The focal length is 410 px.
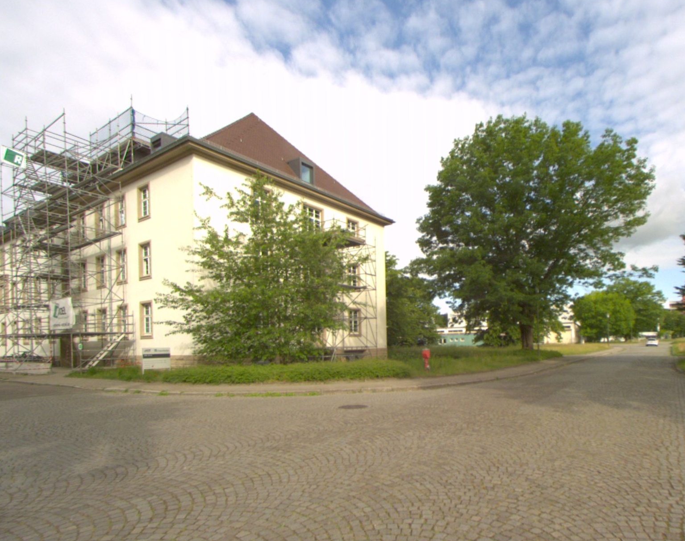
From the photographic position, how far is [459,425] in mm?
7478

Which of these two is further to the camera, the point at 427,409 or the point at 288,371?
the point at 288,371

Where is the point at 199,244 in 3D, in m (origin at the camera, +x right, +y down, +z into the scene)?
(-7.13, -1.15, 23.53)

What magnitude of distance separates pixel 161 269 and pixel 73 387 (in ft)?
26.1

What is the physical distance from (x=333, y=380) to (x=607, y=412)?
10.1 m

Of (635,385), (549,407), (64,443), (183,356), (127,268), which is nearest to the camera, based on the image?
(64,443)

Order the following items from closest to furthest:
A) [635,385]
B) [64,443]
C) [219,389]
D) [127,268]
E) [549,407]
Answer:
[64,443] → [549,407] → [635,385] → [219,389] → [127,268]

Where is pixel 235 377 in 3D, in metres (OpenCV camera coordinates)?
(-4.00, 4.21, 16.30)

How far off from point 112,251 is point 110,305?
3513mm

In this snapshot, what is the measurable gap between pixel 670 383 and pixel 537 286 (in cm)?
1720

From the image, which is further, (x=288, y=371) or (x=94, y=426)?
(x=288, y=371)

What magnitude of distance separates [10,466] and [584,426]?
31.1ft

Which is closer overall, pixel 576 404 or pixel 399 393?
pixel 576 404

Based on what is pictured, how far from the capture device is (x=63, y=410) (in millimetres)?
12476

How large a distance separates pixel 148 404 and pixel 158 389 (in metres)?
4.27

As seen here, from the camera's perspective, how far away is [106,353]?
25184 mm

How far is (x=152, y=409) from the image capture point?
39.3 ft

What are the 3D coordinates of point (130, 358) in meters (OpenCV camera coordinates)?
(-12.61, 5.62, 27.15)

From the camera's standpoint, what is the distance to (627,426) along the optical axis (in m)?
6.69

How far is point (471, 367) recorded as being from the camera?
64.1ft

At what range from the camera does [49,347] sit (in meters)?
36.6

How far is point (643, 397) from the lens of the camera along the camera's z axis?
9.87 meters

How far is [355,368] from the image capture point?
16256 mm
